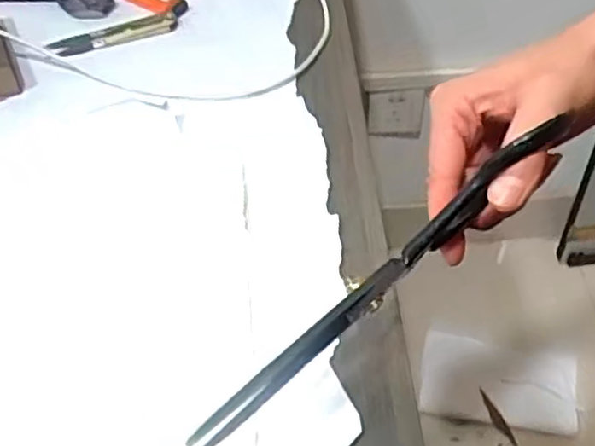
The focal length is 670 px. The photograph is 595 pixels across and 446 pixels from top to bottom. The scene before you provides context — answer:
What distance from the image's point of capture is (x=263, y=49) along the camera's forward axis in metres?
0.550

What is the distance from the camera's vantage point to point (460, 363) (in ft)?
3.695

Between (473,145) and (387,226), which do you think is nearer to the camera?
(473,145)

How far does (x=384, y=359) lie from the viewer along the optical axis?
35.7cm

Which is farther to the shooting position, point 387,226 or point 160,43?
point 387,226

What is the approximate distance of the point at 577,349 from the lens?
3.759 feet

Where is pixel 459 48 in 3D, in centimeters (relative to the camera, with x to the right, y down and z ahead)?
(24.5, -26.1, 101.8)

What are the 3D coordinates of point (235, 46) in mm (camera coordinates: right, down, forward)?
(-49, -141, 560)

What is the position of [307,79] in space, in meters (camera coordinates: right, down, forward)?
(0.009, -0.108, 0.524)

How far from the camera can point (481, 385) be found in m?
1.108

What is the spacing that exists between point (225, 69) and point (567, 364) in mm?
871

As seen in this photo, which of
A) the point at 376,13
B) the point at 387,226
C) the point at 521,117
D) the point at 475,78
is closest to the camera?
the point at 521,117

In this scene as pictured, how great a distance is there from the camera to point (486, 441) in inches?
41.51

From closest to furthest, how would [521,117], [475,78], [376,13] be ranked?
[521,117], [475,78], [376,13]

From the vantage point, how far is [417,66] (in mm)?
1031

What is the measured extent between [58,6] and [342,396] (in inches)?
16.96

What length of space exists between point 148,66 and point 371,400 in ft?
1.074

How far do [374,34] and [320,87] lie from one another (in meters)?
0.499

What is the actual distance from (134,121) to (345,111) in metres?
0.162

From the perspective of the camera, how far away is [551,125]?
29.6cm

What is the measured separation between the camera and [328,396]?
34.7 cm

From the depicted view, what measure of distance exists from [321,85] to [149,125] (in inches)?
5.28
